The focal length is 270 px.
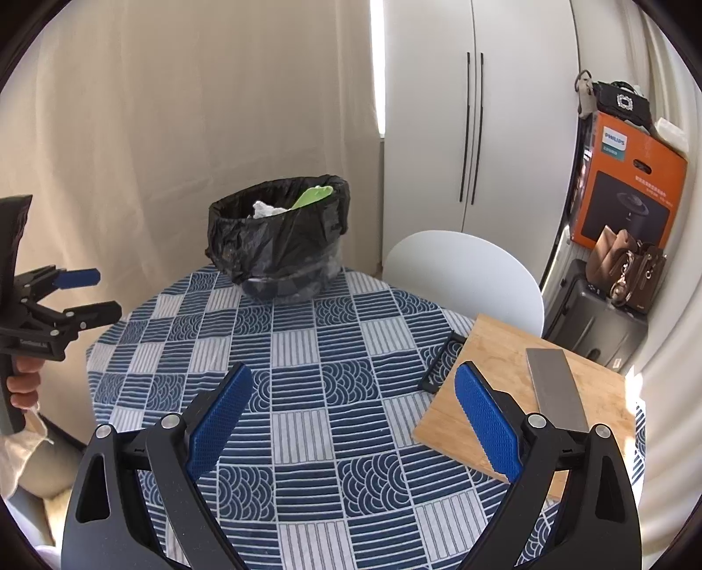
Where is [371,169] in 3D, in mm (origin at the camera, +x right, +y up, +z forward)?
(117, 656, 1353)

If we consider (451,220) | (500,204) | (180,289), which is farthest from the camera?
(451,220)

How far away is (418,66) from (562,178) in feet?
2.814

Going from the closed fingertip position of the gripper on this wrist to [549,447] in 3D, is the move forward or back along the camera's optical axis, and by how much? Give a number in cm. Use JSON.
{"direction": "back", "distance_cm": 7.8}

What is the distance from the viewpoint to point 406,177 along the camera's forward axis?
136.4 cm

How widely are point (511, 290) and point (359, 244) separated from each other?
112.0 cm

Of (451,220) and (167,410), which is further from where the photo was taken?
(451,220)

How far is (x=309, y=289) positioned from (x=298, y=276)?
0.044m

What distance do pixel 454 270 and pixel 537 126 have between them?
919mm

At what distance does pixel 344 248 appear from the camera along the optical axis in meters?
1.400

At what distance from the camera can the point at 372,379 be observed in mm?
356

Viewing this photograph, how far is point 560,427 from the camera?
0.773 feet

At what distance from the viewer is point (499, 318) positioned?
477 mm

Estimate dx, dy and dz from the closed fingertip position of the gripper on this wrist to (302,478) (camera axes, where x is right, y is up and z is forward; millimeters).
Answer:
(-55, -175, 119)

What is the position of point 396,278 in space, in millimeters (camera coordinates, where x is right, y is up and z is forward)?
(110, 30, 625)

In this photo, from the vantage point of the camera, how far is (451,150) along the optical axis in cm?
112.2

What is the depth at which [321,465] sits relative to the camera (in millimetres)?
262

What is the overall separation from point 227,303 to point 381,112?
1.301 metres

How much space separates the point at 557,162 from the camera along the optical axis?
816 mm

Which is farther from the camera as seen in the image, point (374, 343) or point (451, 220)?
point (451, 220)

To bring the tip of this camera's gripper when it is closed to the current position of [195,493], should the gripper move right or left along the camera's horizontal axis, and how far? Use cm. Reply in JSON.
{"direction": "left", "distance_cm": 3.8}

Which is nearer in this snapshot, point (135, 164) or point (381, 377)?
point (381, 377)

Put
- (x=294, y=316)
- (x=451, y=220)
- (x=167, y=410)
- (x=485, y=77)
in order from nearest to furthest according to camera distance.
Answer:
(x=167, y=410)
(x=294, y=316)
(x=485, y=77)
(x=451, y=220)

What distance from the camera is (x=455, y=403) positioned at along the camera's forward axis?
299 mm

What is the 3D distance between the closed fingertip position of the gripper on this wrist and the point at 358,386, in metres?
0.239

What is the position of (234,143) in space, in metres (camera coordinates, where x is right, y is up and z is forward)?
(-0.369, 0.473, 0.715)

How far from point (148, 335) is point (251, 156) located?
25.63 inches
